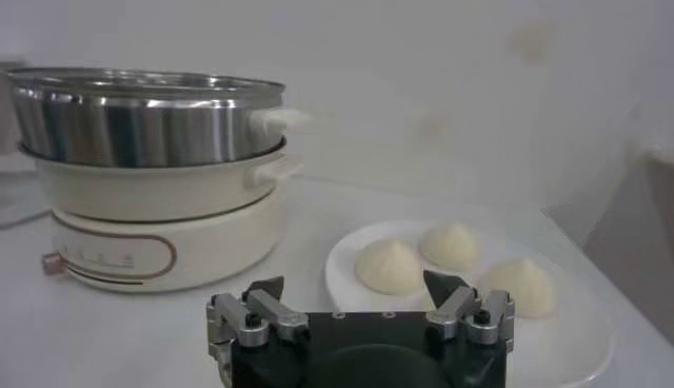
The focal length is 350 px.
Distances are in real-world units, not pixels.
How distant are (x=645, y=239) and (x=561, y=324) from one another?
0.508 metres

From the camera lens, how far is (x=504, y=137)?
0.701 meters

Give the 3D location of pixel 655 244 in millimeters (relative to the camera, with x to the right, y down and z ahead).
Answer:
(652, 90, 708)

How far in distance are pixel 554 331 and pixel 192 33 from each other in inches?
33.17

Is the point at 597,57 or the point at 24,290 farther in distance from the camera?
the point at 597,57

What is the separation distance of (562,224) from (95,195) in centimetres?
82.1

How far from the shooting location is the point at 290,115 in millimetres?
396

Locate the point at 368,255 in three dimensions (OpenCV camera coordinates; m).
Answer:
(0.036, 0.070, 0.442)

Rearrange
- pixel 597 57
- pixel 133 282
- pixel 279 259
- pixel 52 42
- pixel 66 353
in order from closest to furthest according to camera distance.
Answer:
pixel 66 353 → pixel 133 282 → pixel 279 259 → pixel 597 57 → pixel 52 42

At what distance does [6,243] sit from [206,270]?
1.003ft

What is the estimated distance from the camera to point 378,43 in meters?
0.690

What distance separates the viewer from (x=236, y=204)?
1.280 ft

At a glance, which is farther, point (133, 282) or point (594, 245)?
point (594, 245)

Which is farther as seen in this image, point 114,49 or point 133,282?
point 114,49

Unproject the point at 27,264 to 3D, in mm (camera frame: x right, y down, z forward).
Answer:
(-384, 78, 423)

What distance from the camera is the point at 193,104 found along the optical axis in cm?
32.1

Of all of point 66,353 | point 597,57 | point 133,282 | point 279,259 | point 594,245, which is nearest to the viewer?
point 66,353

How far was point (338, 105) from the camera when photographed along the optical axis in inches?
29.16

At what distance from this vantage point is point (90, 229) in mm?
341

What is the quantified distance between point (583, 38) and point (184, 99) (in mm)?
692

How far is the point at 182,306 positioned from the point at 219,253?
0.067 metres

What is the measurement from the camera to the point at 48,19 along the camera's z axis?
0.800 meters

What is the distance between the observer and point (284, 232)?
1.806ft
